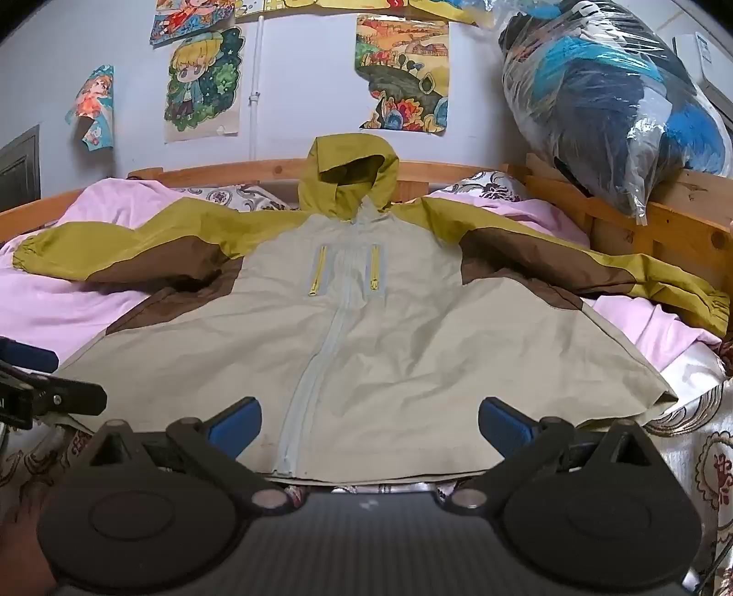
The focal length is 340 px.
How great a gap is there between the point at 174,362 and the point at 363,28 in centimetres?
94.0

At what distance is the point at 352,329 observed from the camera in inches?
16.68

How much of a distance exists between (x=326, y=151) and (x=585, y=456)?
0.796 metres

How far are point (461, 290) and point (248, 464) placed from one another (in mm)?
327

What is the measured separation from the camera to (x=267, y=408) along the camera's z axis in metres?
0.250

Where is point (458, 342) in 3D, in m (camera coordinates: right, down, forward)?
(0.084, 0.026, 0.334)

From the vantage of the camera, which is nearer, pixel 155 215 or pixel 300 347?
pixel 300 347

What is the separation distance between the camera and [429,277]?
0.545 m

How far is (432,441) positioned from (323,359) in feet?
0.473

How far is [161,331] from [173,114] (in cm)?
81.1

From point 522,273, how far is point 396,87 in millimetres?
668

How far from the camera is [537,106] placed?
504 mm

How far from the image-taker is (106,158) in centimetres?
77.2

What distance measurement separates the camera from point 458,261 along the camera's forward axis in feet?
1.856

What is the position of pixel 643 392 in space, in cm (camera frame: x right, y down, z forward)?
(20.5, 5.8, 19.4)

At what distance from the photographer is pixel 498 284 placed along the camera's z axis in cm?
38.9

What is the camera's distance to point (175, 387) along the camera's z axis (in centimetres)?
26.4

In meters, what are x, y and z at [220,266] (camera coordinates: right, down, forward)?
(-0.278, -0.091, 0.565)

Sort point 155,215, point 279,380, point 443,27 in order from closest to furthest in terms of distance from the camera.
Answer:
1. point 279,380
2. point 155,215
3. point 443,27

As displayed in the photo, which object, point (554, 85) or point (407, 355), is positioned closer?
point (407, 355)

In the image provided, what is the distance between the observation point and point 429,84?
768 mm

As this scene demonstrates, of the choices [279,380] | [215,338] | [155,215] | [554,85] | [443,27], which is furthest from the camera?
[443,27]

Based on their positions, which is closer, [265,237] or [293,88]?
[265,237]
